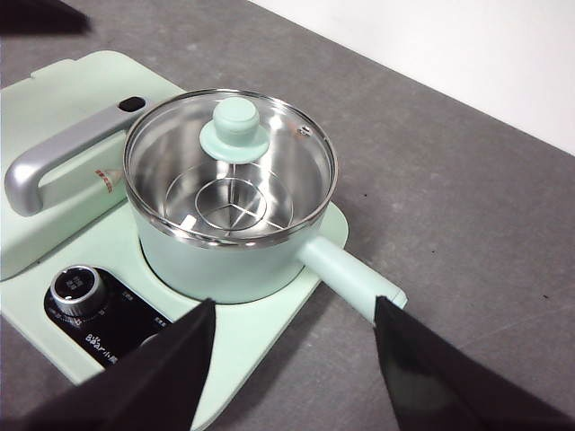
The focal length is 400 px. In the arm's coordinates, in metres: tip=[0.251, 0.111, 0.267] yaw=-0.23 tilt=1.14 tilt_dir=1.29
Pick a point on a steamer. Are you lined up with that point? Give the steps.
Steamer: at (229, 193)
Where the gripper would land, going straight down: below the image
Offset right in the image ≈ -0.041 m
Offset up in the image ≈ 0.176 m
Image right, in the arm's axes = (cos(yaw), sin(yaw)) = (cos(-0.23), sin(-0.23)) = (0.974, -0.228)
Image up, in the arm's axes = (-sin(yaw), cos(yaw)) = (0.228, 0.974)
Move = offset right × image right + offset up × image up = -0.041 × (0.974, -0.228) + 0.176 × (0.228, 0.974) = (0.000, 0.181) m
New position = tip + move = (0.251, 0.111) + (0.000, 0.181) = (0.251, 0.292) m
Distance to move = √(0.000² + 0.181²) = 0.181 m
Lined up (within 0.02 m)? 0.181 ≥ 0.02, so no
